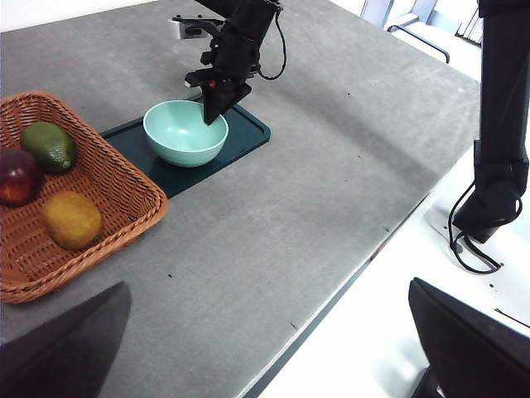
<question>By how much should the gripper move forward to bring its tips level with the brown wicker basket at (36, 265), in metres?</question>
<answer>Approximately 0.27 metres</answer>
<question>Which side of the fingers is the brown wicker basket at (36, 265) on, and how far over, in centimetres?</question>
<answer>27 centimetres left</answer>
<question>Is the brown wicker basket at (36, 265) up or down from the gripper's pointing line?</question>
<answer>Down</answer>
